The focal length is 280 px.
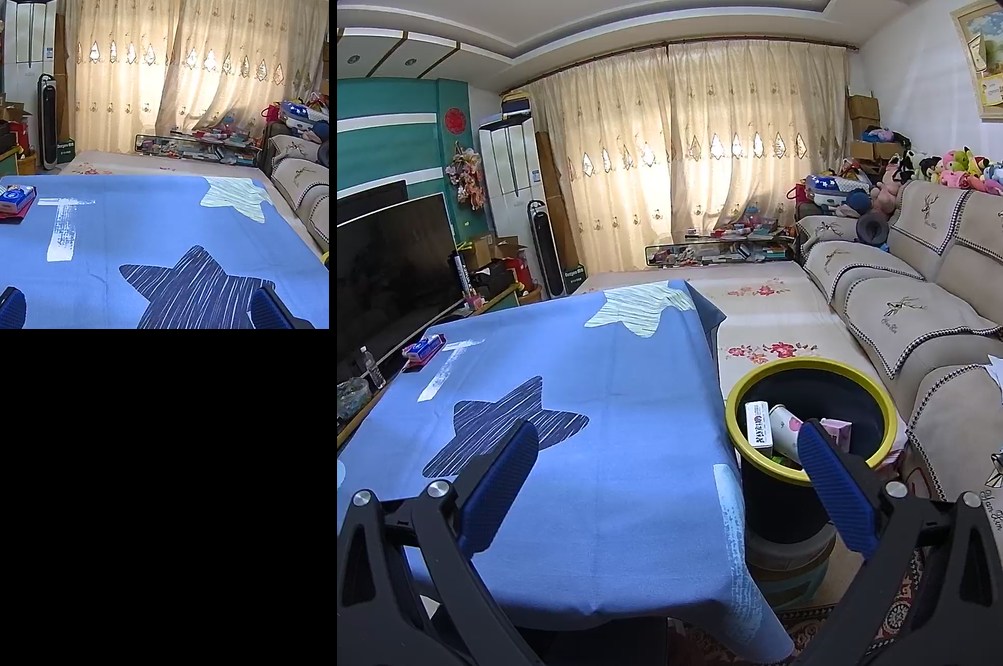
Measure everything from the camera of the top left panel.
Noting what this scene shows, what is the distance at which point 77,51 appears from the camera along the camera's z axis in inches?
110.12

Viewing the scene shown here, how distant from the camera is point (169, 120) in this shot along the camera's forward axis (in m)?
3.10

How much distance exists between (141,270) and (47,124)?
2387 millimetres

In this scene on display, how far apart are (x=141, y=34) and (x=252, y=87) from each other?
130.2 centimetres

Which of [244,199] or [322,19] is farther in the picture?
[322,19]

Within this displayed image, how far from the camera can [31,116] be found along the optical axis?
7.920ft

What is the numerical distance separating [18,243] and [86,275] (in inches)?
5.44

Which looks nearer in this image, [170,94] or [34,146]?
[34,146]

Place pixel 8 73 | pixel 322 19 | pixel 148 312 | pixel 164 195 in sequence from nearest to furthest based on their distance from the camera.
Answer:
pixel 148 312
pixel 164 195
pixel 8 73
pixel 322 19

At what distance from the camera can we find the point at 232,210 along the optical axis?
0.58m

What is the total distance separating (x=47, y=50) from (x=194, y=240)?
2.61 meters

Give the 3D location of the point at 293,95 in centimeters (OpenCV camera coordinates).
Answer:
(147.1, -83.2, 289.1)

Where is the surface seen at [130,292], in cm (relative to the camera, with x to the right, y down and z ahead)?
(-4.1, 16.1, 32.4)

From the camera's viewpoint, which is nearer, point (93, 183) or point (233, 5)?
point (93, 183)

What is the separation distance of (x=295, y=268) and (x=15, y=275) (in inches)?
17.21

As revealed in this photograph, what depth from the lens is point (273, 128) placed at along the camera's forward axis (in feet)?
8.43

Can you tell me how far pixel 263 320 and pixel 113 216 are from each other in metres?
0.43

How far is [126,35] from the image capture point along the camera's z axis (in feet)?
9.11

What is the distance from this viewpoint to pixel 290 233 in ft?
1.69

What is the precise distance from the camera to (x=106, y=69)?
2880 mm

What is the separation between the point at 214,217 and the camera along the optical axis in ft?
1.79

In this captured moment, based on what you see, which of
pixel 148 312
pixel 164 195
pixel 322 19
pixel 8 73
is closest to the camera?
pixel 148 312

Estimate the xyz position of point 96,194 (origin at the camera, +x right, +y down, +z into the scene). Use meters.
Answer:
(-0.145, 0.063, 0.582)
